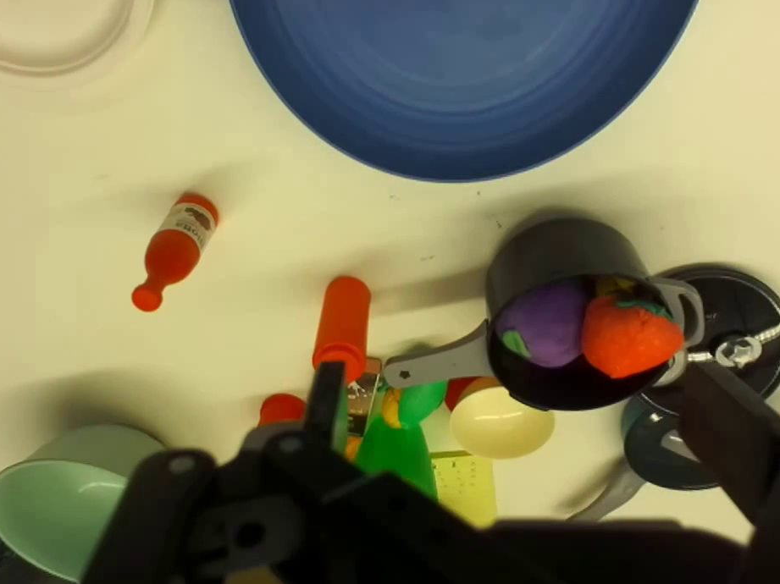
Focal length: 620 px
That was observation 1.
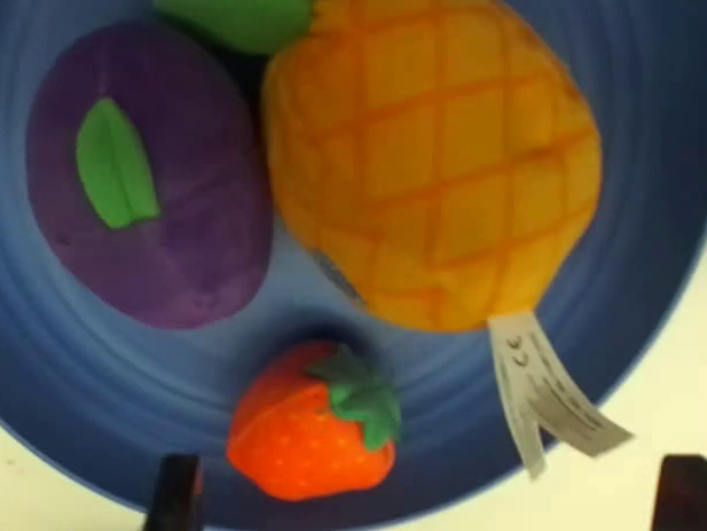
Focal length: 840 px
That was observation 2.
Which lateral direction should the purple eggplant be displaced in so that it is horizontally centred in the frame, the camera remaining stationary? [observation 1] left
